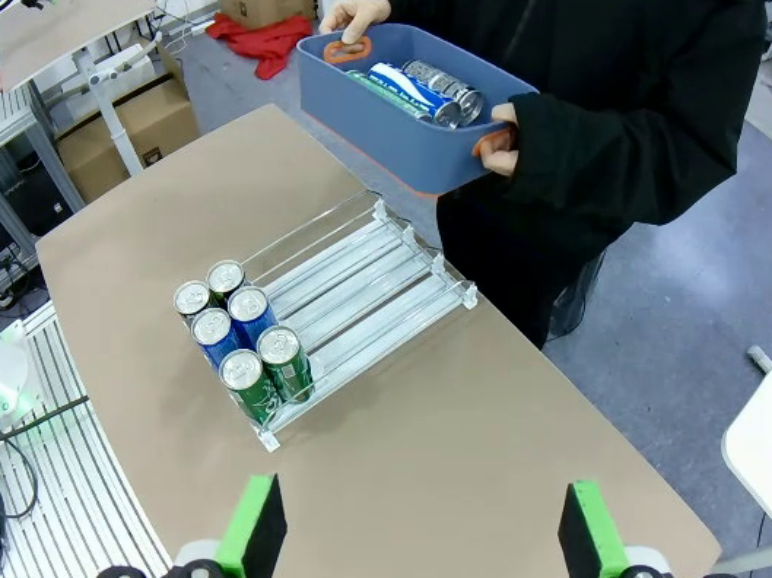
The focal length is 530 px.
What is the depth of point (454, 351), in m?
0.76
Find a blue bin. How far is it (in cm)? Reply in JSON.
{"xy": [432, 159], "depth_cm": 54.2}
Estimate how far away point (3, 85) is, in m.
1.18
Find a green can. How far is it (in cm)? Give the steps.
Pixel: (286, 361)
Edges: (270, 373), (305, 355)
Apparent size = √((305 - 270)² + (373 - 355)²) = 39 px
Actual size ≈ 4.8 cm
Depth = focal length × actual size / apparent size = 530 × 4.8 / 39 = 65.2 cm
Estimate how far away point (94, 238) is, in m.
0.86
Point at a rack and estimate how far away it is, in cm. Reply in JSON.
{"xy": [353, 280], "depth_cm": 81.0}
